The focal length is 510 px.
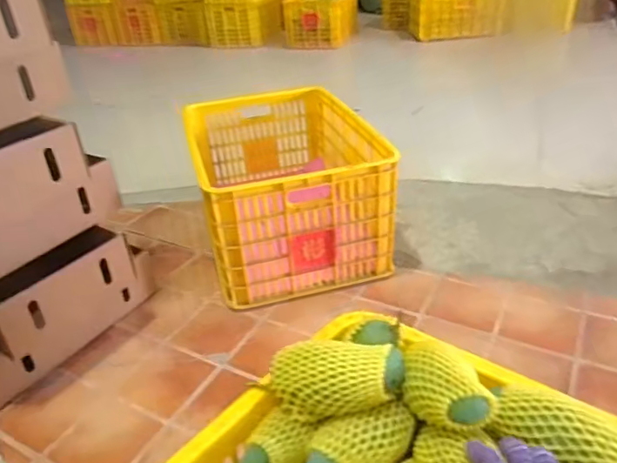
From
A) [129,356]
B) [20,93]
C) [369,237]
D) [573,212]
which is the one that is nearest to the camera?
[20,93]

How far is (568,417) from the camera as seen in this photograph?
45.3cm

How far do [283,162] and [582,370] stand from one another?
1.057 m

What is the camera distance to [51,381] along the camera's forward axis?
38.57 inches

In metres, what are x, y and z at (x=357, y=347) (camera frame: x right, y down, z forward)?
(0.049, 0.117, 0.512)

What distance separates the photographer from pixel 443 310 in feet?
3.700

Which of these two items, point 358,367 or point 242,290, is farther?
point 242,290

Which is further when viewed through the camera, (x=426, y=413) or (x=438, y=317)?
(x=438, y=317)

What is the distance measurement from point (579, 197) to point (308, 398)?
4.161 ft

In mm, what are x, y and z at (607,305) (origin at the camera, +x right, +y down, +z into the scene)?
(636, 158, 1081)

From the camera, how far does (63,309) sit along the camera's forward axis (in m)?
0.959

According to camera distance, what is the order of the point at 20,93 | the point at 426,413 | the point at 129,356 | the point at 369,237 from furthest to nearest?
1. the point at 369,237
2. the point at 129,356
3. the point at 20,93
4. the point at 426,413

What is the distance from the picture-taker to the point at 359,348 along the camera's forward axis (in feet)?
1.672

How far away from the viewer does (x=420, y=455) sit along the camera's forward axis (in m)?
0.486

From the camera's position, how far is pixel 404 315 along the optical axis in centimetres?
109.0

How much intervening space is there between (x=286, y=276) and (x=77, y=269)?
16.92 inches

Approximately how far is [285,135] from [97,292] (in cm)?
82.1

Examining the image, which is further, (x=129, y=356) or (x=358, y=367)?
(x=129, y=356)

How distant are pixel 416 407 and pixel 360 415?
2.17 inches

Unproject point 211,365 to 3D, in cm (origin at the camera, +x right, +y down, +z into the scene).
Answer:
(-19.5, 26.9, 102.6)

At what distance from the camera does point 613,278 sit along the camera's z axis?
1.157 m

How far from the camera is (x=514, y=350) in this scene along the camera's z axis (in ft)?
3.299

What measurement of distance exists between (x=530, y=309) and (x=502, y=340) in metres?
0.134
